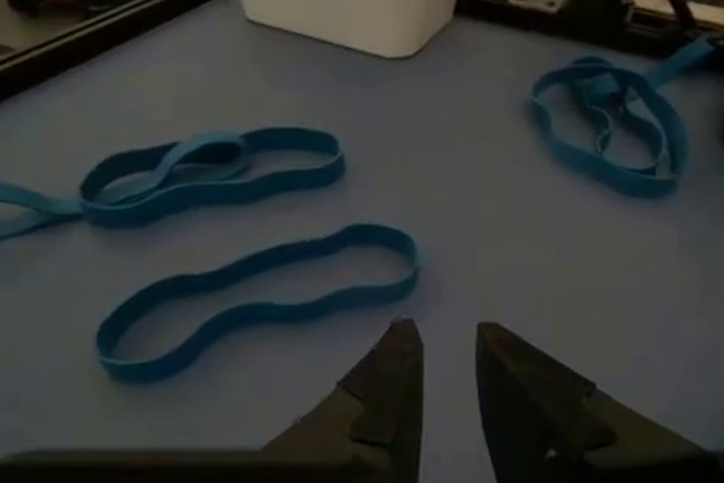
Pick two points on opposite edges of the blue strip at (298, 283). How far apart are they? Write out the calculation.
Real span: about 15.3 cm
Opposite edges: (99, 350), (414, 245)
Span in pixels = sqrt((414 - 99)^2 + (350 - 245)^2) = 332 px
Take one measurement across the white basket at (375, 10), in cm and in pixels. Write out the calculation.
Real span: about 19.1 cm
Opposite edges: (246, 12), (451, 12)
Span in pixels = 451 - 246 = 205 px
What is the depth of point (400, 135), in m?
0.362
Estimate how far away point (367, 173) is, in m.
0.328
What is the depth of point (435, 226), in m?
0.297
